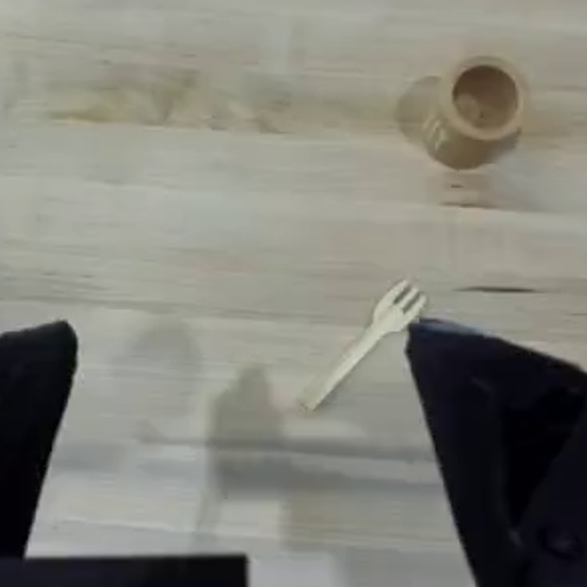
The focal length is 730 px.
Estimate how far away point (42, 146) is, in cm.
53.4
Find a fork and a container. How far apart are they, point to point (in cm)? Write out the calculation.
Fork: pixel (366, 342), depth ≈ 50.2 cm
Container: pixel (466, 110), depth ≈ 50.5 cm
Gap in the image plane ≈ 17.4 cm
Depth gap = 50.5 - 50.2 = 0.3 cm
Straight-line distance = √(gap in the image plane² + depth gap²) = √(17.4² + 0.3²) = 17.4 cm
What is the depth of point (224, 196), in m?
0.525
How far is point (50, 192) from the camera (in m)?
0.528
